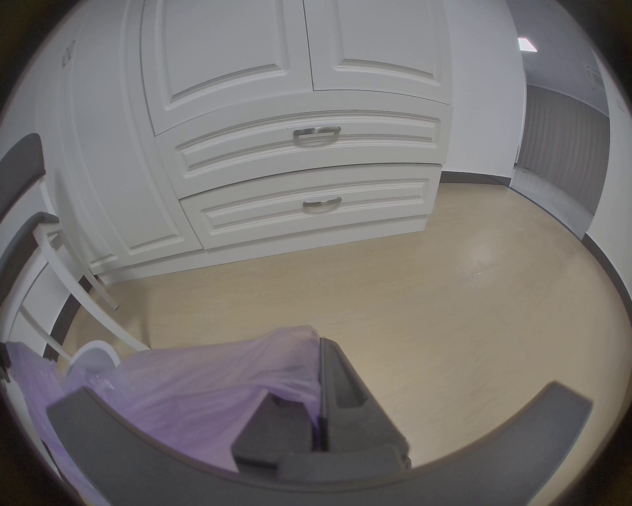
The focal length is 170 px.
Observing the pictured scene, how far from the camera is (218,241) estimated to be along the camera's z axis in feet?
1.619

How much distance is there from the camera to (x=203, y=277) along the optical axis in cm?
52.3

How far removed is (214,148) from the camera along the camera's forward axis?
0.326m

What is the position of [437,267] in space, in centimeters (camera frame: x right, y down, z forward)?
(37.4, 4.2, 45.5)

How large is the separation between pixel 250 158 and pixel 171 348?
0.523 meters

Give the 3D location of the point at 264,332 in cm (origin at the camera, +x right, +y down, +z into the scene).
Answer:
(-11.8, 18.2, 36.3)

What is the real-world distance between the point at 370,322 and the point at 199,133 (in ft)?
1.923

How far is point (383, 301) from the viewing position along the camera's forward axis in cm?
39.3

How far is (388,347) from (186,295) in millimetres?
591

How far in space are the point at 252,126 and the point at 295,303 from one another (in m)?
0.432

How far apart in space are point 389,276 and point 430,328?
17.7 cm

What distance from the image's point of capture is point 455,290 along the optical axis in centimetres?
38.3

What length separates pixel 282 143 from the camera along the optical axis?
351mm

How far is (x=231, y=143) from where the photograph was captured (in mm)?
328

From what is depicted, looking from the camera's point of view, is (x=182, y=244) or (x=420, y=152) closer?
(x=420, y=152)

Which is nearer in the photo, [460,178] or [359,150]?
[359,150]

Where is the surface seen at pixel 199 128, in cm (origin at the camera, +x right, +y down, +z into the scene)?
(-26.8, -28.7, 28.9)

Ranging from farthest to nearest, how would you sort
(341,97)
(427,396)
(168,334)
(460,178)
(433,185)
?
(460,178) > (433,185) > (168,334) > (341,97) > (427,396)

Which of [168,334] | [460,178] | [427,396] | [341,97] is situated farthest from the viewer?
[460,178]

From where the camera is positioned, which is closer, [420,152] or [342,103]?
[342,103]

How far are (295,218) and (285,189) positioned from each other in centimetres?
9.2

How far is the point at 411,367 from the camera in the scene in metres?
0.267

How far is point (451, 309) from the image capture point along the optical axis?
1.131ft
